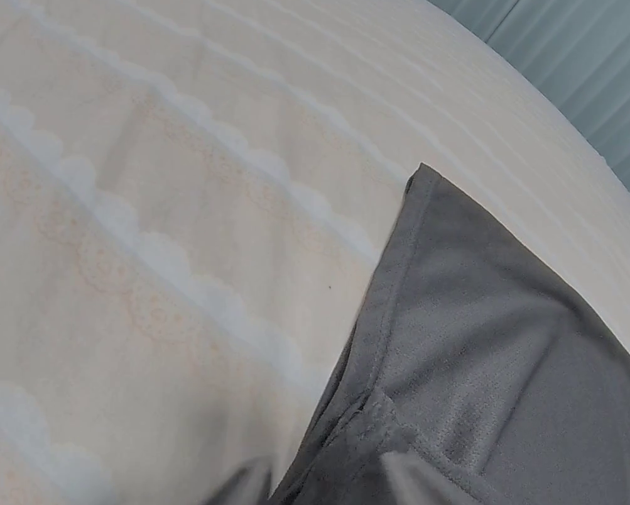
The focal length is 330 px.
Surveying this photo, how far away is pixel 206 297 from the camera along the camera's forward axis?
12.1cm

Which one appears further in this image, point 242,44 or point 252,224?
point 242,44

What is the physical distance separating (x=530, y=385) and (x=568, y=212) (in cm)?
30.2

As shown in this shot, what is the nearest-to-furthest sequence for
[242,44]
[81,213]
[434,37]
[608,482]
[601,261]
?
[81,213], [608,482], [242,44], [601,261], [434,37]

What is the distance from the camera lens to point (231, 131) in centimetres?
17.7

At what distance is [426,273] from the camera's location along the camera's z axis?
0.170 meters

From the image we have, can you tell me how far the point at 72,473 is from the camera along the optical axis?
0.236 ft

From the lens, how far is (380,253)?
17.2 cm

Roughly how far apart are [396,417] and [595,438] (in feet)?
0.593

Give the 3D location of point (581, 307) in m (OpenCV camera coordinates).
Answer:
(0.218, 0.039, 0.215)

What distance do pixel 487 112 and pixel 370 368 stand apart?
42.9cm

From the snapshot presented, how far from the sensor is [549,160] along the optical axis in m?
0.434

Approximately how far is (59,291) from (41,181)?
55mm

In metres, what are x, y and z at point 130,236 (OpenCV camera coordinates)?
(-0.074, -0.008, 0.122)

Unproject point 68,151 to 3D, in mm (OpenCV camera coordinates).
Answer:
(-114, -49, 129)

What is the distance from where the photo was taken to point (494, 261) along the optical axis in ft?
0.652

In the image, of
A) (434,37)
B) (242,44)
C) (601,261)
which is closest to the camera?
(242,44)

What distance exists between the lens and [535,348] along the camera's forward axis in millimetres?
174

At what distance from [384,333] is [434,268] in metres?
0.058

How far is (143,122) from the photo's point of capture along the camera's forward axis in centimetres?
15.6

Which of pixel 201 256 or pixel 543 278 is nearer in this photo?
pixel 201 256

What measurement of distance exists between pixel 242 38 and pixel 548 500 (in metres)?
0.386

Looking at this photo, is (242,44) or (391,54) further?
(391,54)
